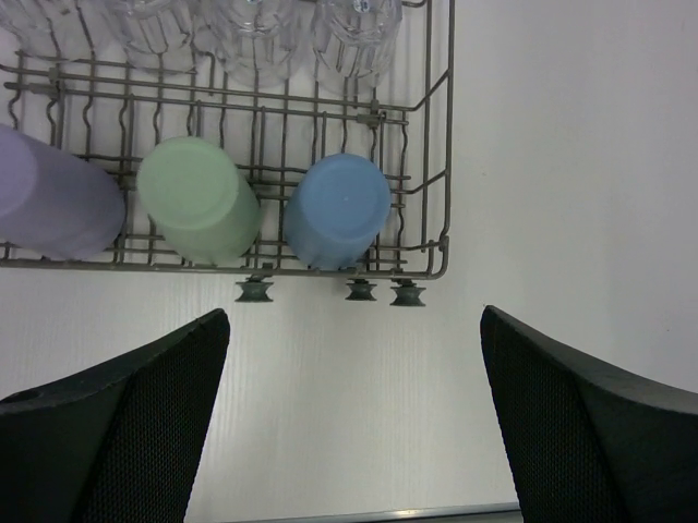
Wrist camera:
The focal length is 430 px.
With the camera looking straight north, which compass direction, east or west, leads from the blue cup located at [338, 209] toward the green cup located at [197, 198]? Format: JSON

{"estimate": "west"}

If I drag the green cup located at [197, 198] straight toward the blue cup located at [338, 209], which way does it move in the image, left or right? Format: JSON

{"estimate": "right"}

